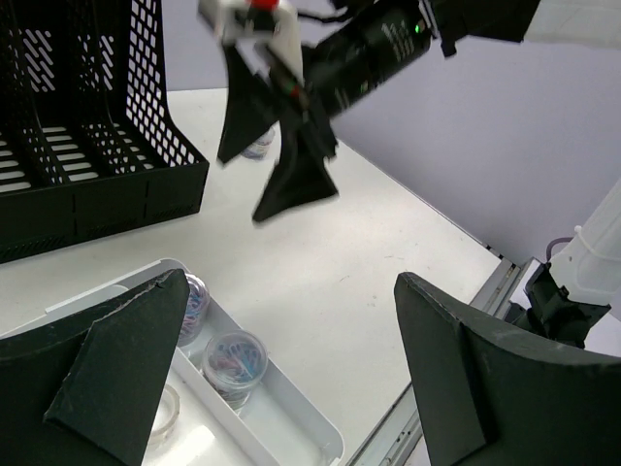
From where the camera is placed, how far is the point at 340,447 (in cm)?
33.9

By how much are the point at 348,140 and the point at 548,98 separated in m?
0.430

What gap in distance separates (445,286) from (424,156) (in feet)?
1.127

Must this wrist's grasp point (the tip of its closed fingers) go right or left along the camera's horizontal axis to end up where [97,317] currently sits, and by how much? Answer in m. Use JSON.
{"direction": "left", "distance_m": 0.046}

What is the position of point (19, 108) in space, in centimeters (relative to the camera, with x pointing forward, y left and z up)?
(49.5, 37.2, 16.9)

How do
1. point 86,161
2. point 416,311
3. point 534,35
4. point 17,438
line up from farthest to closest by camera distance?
point 86,161 > point 534,35 > point 416,311 > point 17,438

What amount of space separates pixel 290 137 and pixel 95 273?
29.8cm

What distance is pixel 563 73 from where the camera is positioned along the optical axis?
649mm

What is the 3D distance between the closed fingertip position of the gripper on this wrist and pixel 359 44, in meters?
0.205

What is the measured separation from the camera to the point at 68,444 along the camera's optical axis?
3.07 inches

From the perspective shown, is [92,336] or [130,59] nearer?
[92,336]

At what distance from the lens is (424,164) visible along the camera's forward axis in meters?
0.851

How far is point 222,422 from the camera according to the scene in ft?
1.146

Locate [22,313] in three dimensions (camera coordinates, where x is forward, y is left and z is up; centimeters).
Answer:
(36.7, 27.3, -7.4)

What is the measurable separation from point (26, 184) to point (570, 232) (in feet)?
2.936

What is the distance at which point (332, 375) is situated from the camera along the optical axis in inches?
17.17

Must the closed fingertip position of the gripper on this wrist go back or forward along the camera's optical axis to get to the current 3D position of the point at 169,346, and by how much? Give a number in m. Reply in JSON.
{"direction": "back", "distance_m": 0.019}

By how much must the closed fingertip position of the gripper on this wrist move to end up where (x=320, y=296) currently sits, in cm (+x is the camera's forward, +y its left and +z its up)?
(36.7, -2.9, -6.4)

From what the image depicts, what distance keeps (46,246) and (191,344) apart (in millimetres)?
195

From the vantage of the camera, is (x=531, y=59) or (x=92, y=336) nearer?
(x=92, y=336)

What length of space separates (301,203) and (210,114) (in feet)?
1.837

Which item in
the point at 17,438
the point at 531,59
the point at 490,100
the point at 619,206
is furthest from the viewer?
the point at 490,100

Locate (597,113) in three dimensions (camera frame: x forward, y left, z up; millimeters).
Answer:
(638, -498, 209)

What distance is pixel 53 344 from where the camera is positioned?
76mm

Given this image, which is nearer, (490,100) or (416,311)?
(416,311)

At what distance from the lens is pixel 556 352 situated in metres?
0.069

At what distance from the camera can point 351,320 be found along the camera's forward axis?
504 mm
